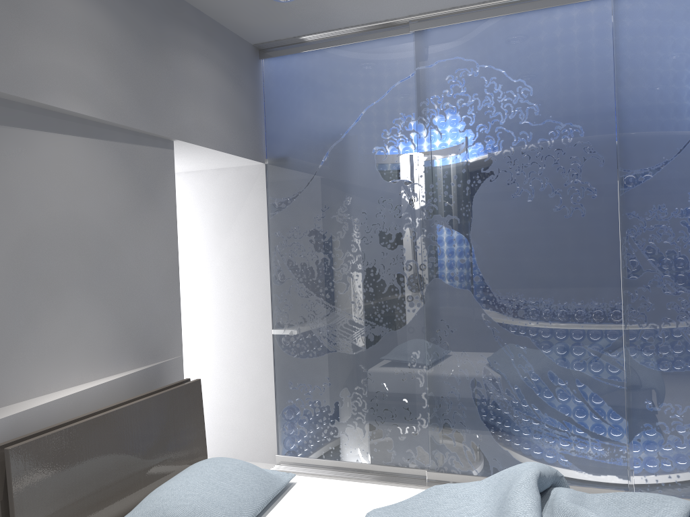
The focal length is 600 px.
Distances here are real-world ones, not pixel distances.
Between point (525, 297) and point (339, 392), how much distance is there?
1295 millimetres

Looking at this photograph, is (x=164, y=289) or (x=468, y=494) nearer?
(x=468, y=494)

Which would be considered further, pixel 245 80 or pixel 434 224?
pixel 245 80

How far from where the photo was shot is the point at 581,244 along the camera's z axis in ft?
10.5

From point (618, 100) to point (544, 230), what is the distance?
2.51 feet

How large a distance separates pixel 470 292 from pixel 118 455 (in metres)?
2.03

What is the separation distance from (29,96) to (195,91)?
1117mm

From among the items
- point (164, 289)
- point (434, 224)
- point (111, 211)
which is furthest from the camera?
point (434, 224)

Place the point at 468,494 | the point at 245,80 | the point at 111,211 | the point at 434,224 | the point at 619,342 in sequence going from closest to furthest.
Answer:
the point at 468,494, the point at 111,211, the point at 619,342, the point at 434,224, the point at 245,80

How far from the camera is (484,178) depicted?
339cm

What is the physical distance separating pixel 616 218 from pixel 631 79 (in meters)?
0.72

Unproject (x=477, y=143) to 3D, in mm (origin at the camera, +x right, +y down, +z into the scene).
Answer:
(753, -653, 3398)

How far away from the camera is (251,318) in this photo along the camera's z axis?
4.02m

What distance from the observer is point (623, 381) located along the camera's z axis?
3.15m

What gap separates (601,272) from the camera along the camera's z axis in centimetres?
318

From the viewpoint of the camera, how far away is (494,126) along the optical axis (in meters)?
3.36

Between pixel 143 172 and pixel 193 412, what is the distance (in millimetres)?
1150

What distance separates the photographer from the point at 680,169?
9.88 ft

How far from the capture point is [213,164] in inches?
153

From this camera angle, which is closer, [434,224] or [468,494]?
[468,494]

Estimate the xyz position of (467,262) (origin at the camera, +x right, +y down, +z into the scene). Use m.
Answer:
(0.70, 0.03, 3.44)

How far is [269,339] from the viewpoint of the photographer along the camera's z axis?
3971 millimetres

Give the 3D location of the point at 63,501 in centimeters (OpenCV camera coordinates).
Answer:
(-97, 83, 205)
